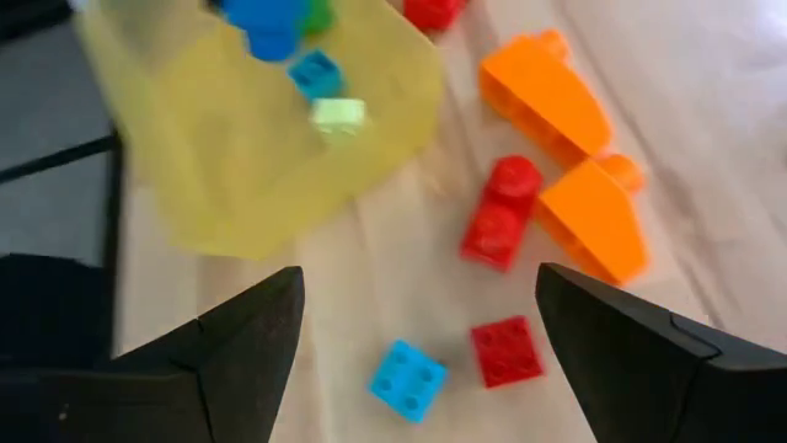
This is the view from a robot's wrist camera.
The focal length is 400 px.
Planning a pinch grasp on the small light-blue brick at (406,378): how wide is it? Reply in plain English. About 3.3 centimetres.
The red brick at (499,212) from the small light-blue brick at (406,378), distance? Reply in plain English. roughly 10.2 centimetres
